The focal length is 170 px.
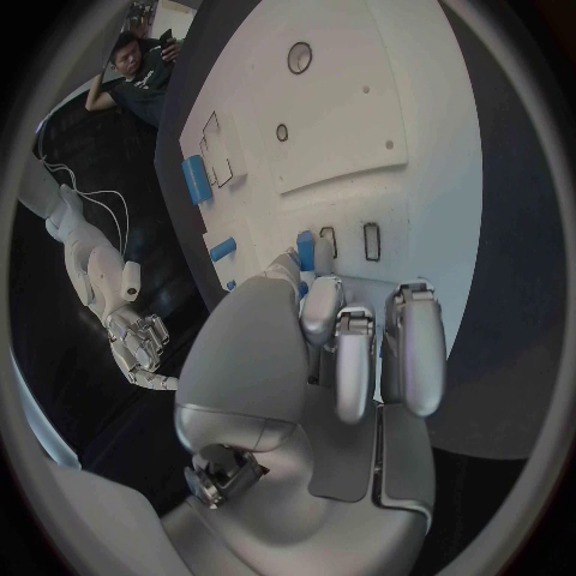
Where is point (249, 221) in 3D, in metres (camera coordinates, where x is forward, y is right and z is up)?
(0.201, -0.054, 0.070)

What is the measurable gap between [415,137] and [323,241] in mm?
93

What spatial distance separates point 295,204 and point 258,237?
7.3cm

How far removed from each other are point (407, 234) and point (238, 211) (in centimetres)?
19.6

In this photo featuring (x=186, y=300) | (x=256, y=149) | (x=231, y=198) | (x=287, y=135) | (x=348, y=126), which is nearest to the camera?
(x=348, y=126)

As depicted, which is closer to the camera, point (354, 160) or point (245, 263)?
point (354, 160)

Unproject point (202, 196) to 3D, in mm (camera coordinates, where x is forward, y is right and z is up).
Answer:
(219, -138, 116)

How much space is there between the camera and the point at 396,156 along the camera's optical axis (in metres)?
0.08

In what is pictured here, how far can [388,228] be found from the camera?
0.10 m

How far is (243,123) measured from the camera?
138 mm

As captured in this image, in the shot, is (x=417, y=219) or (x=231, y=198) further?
(x=231, y=198)

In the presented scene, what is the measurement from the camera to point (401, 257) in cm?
10.3

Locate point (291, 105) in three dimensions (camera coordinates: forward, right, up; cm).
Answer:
(10.0, 0.0, 11.8)

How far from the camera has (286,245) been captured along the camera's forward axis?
0.572 ft

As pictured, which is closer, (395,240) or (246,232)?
(395,240)

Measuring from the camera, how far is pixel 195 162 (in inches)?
7.71

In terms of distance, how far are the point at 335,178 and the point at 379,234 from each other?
0.05m

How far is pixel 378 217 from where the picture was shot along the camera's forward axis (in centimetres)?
10.2

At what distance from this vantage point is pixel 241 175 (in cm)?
16.7

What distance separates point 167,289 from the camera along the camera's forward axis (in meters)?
1.00

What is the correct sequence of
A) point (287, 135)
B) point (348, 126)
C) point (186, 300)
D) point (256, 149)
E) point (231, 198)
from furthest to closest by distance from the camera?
point (186, 300), point (231, 198), point (256, 149), point (287, 135), point (348, 126)

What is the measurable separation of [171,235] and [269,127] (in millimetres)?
1159

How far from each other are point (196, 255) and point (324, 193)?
416 mm
